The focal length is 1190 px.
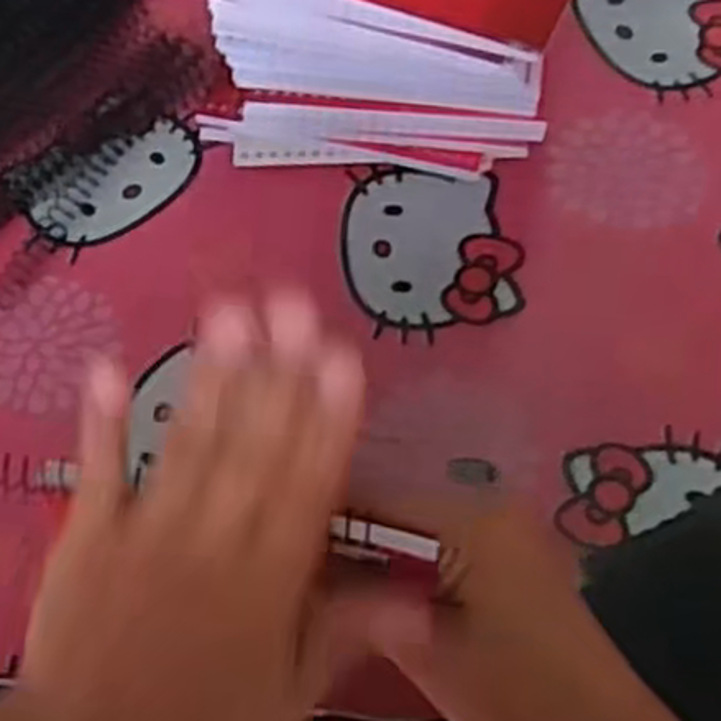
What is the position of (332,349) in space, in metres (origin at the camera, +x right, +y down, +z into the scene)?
(-0.008, -0.004, 0.345)

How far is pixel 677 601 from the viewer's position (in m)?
0.452

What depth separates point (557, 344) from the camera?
1.631ft

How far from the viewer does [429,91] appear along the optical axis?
1.643 ft

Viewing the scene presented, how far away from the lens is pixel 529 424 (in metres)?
0.481

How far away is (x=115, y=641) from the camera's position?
1.188ft

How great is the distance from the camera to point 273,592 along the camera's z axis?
36.6cm

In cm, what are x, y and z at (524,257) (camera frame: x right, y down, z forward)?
(7.0, -4.5, 51.4)

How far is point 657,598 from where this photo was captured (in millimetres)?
453

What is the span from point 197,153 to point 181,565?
0.237 metres

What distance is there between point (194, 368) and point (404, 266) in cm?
18.1

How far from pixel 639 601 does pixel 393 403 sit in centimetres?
11.8

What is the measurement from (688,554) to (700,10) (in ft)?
0.875

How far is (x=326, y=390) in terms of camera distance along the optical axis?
349 mm

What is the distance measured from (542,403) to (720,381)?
0.234ft

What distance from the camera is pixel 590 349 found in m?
0.496

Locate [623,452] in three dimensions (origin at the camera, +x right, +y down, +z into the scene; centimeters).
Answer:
(10.1, 3.5, 47.3)

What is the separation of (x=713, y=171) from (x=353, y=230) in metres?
0.161
